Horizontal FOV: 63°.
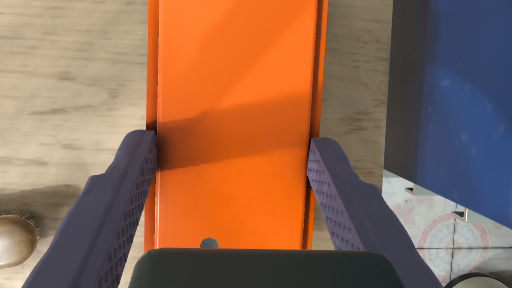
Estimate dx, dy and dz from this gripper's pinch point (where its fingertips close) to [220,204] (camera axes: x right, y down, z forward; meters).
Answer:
(-0.006, 0.021, 0.001)

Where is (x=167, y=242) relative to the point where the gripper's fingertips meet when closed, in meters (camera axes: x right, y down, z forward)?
(-0.027, 0.037, 0.002)

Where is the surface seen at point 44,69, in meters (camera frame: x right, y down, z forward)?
(-0.132, -0.046, 0.258)

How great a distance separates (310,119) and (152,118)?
6.5cm

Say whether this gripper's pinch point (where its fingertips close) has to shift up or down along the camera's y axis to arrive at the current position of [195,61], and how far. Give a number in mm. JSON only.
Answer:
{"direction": "up", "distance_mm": 36}

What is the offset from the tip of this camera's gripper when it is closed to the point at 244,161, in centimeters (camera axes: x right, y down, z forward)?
(0.4, 0.4, 0.0)

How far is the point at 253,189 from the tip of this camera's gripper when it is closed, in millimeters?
17

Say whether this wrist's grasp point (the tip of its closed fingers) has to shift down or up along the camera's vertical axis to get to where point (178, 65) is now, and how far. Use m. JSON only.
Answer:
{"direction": "up", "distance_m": 0.034}

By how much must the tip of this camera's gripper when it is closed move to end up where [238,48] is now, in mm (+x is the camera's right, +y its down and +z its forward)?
(2, -41, -5)

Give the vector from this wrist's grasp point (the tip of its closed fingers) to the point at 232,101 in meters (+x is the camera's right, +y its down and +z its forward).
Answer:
(0.000, -0.020, -0.003)

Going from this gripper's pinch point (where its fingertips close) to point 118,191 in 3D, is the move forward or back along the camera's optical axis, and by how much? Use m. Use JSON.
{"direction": "back", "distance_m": 0.050}

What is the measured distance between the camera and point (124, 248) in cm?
11.1

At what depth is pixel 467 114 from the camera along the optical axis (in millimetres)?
256

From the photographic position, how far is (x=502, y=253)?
1259mm

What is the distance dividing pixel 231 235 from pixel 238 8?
9.1cm

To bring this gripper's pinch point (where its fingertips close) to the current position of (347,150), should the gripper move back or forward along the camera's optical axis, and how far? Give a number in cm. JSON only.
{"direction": "forward", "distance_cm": 11.1}

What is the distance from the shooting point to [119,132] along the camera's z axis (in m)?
0.266

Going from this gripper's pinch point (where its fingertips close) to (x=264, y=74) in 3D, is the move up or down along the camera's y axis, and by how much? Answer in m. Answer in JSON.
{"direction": "up", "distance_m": 0.031}

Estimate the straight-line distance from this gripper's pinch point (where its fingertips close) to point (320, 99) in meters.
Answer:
0.042

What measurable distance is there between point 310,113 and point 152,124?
2.54 inches
